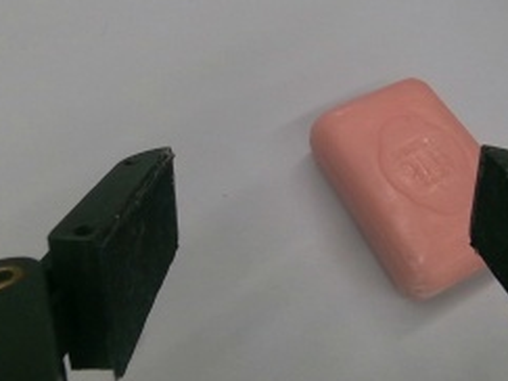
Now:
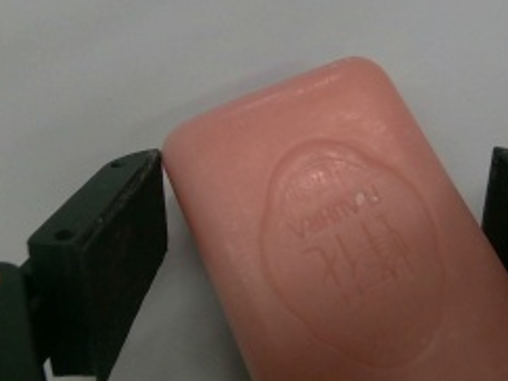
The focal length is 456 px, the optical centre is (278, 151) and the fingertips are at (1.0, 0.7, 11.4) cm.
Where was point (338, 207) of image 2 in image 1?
[416, 144]
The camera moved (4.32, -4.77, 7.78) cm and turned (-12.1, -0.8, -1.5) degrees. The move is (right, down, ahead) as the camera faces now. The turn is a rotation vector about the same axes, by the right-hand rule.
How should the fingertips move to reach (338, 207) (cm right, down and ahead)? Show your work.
In image 1: (416, 144)
Lens distortion: small
Corrected for the turn = (416, 144) rotated by (12.1, 0.8, 1.5) degrees = (428, 50)
Shift in y = 50 - 207 = -157 px
Pixels from centre = 50 - 151 = -101 px
Depth = (focal length × move down - pixels from centre × move ahead) / shift = (456 × (-4.77) - (-101) × 7.78) / (-157) = (-2175.12 - (-785.78)) / (-157) = -1389.34 / (-157) = 8.8 cm
Right of the camera = (x - centre x) × depth / focal length = (338 - 278) × 8.8 / 456 = 1.2 cm
Down from the camera = (y - centre y) × depth / focal length = (207 - 151) × 8.8 / 456 = 1.1 cm
From the fingertips = (right, down, depth) - fingertips = (1.2, 1.1, 8.8) - (1.0, 0.7, 11.4) = (0.2, 0.4, -2.6) cm
If I closed now, would that point be between the fingertips? yes
